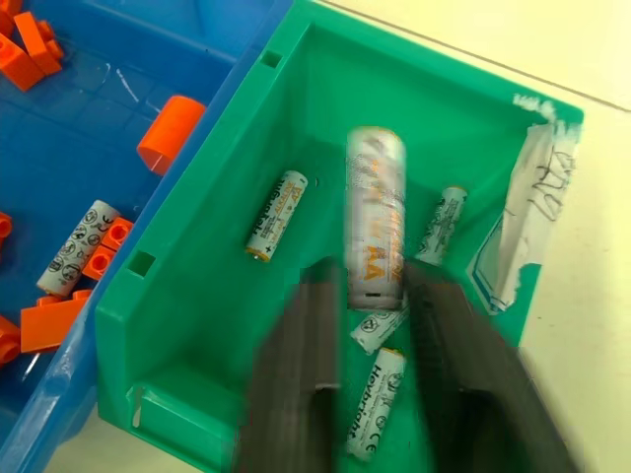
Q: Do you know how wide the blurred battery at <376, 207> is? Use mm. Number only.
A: 16
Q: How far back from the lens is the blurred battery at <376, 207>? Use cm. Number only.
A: 10.1
